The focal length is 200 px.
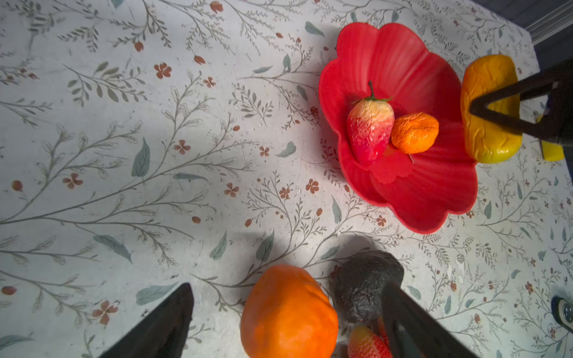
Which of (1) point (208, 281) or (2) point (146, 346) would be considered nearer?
(2) point (146, 346)

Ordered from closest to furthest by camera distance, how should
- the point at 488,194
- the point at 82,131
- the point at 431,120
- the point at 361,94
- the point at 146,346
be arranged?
the point at 146,346, the point at 82,131, the point at 431,120, the point at 361,94, the point at 488,194

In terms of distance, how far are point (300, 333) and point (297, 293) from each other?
2.3cm

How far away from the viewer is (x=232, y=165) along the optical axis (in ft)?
0.698

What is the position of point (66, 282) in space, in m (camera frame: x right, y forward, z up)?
(-0.169, 0.154, -0.075)

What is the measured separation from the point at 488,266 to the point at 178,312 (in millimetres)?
432

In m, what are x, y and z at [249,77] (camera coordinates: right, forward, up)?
(-0.044, 0.239, 0.113)

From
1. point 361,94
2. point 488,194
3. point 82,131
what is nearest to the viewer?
point 82,131

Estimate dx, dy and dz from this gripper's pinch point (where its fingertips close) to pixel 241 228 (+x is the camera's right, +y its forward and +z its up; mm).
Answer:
(-45, 110, 4)

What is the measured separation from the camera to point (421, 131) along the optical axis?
24.8 centimetres

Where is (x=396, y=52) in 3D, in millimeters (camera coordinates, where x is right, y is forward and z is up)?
(155, 283, 167)

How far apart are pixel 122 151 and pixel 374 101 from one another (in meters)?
0.261

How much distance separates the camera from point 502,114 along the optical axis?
0.701 feet

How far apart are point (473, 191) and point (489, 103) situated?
100 millimetres

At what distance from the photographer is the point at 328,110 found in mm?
211

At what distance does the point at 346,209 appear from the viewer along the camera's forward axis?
24.8cm

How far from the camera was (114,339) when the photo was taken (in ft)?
0.515

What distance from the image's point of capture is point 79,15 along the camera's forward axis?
192mm

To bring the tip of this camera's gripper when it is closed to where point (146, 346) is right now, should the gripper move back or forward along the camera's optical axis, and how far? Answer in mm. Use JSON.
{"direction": "back", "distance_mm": 30}

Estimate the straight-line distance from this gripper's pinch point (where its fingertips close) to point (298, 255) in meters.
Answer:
0.127

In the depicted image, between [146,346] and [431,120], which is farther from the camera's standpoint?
[431,120]

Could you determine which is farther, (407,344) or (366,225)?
(366,225)

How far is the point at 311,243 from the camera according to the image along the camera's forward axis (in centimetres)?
22.5

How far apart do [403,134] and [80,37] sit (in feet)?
1.167

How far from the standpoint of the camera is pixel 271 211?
0.217 meters

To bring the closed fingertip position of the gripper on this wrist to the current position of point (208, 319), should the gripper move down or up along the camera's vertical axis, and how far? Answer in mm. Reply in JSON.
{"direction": "down", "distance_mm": 67}

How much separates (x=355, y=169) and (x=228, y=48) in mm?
202
